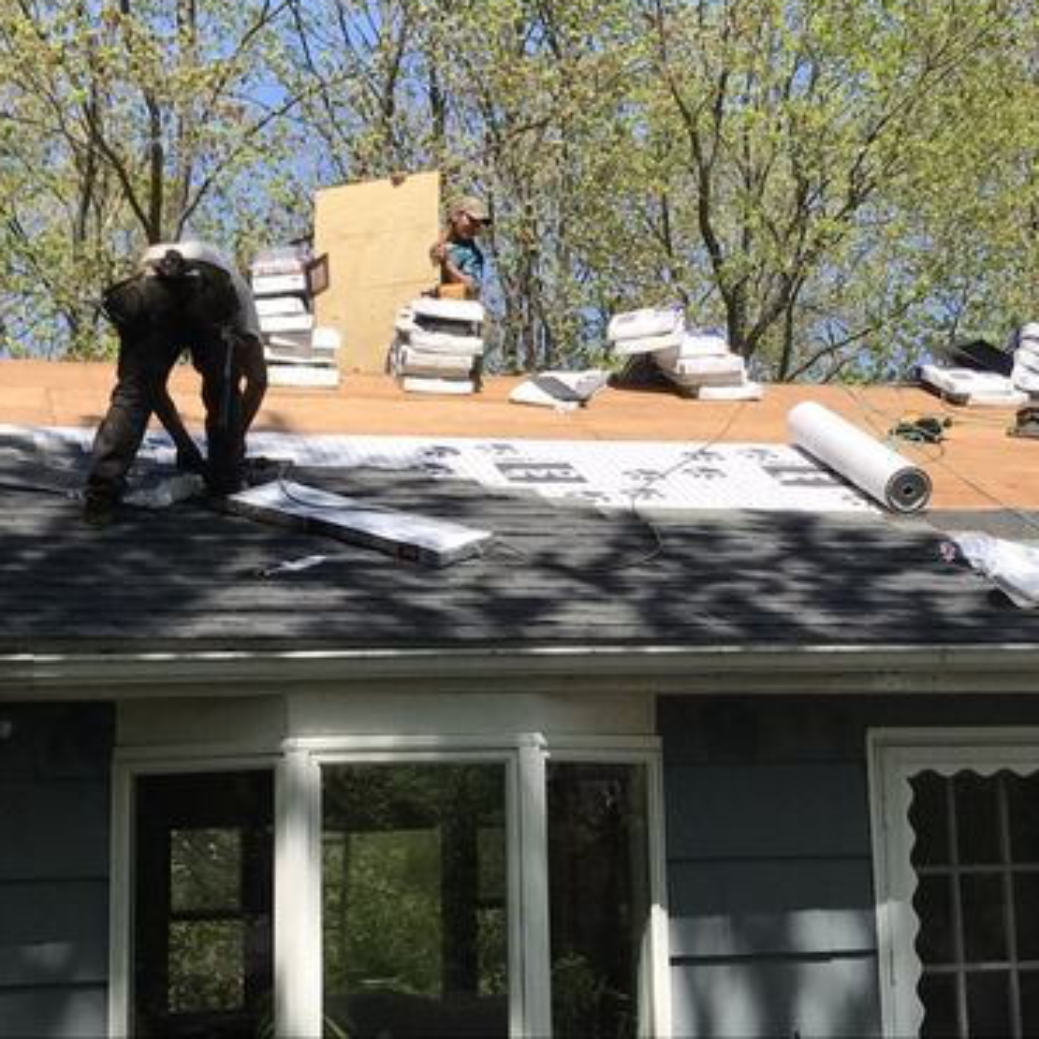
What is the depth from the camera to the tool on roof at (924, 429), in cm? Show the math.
Edge pixels: (889, 429), (951, 429)
Actual span across the line of sight ~ 32.0 cm
Apparent span = 951 - 889 = 62 px
Focal length ~ 1670 px
Distance = focal length * actual span / apparent span = 1670 * 32.0 / 62 = 861.9 cm
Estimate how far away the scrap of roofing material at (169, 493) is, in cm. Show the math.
Edge pixels: (123, 501), (204, 484)
Actual span across the line of sight ~ 31.4 cm
Apparent span = sqrt((204 - 123)**2 + (501 - 484)**2) = 83 px
Distance = focal length * actual span / apparent span = 1670 * 31.4 / 83 = 631.8 cm
